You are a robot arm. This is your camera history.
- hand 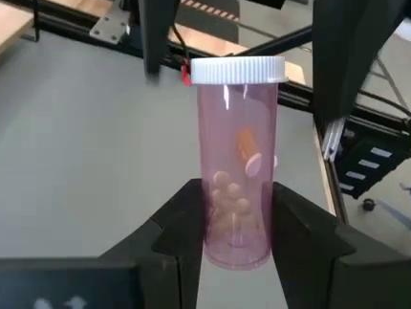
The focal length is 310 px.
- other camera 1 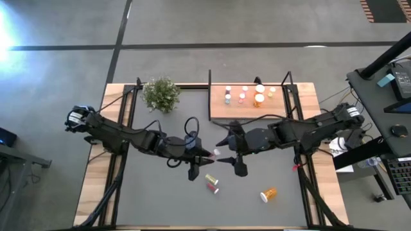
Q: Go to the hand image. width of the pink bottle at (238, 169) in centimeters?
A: 2.2 cm
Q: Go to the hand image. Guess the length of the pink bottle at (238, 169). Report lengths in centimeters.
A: 6.3 cm
